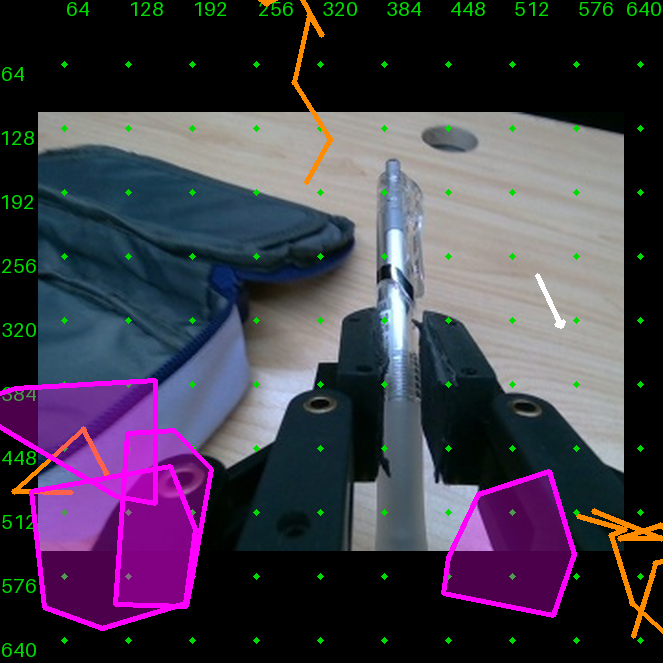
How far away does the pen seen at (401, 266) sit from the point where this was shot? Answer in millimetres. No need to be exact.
Roughly 130 mm.
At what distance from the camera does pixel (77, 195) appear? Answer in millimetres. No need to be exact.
Roughly 217 mm.
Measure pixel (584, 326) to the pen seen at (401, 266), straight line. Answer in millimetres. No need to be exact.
Roughly 140 mm.
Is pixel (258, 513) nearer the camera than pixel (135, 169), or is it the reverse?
Pixel (258, 513).
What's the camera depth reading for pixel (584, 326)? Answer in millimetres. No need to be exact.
Roughly 206 mm.
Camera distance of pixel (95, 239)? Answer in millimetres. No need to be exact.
Roughly 211 mm.
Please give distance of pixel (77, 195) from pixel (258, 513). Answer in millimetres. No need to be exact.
Roughly 226 mm.
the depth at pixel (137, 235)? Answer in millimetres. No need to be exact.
Roughly 199 mm.
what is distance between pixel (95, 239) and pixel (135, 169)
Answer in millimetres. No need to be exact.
Roughly 89 mm.
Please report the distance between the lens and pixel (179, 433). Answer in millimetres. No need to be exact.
Roughly 151 mm.
